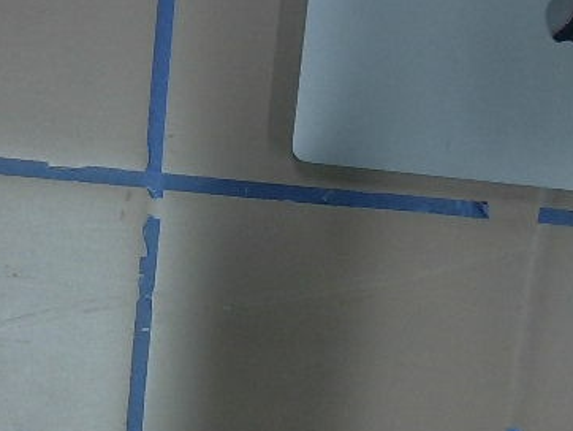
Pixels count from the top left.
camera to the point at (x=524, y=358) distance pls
47.2 centimeters
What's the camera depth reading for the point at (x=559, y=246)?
46.7 centimeters
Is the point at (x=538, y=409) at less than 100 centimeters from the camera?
yes
